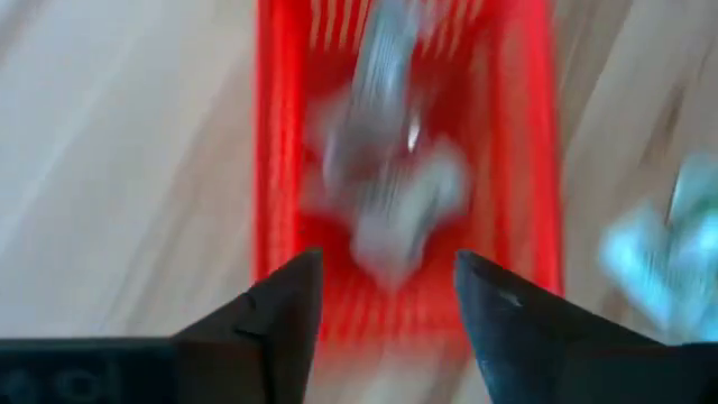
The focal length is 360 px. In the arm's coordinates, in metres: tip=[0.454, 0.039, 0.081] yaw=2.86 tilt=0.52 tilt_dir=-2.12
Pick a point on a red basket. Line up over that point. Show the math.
Red basket: pixel (482, 60)
Spot straight below the gripper: (360, 265)
Offset right in the picture: about 0.057 m
Offset up in the picture: about 0.100 m
Picture right, in the arm's axes = (cos(yaw), sin(yaw)) = (cos(2.86), sin(2.86)) = (-0.961, 0.278)
Picture up, in the arm's axes = (-sin(yaw), cos(yaw)) = (-0.278, -0.961)
Move = offset right * picture right + offset up * picture up = 0.057 * (-0.961, 0.278) + 0.100 * (-0.278, -0.961) = (-0.083, -0.080) m
New position = tip + move = (0.454, 0.039) + (-0.083, -0.080) = (0.371, -0.041) m
Length of the move = sqrt((-0.083)^2 + (-0.080)^2) = 0.115 m
Lined up before moving (within 0.02 m)? 0.115 >= 0.02, so no
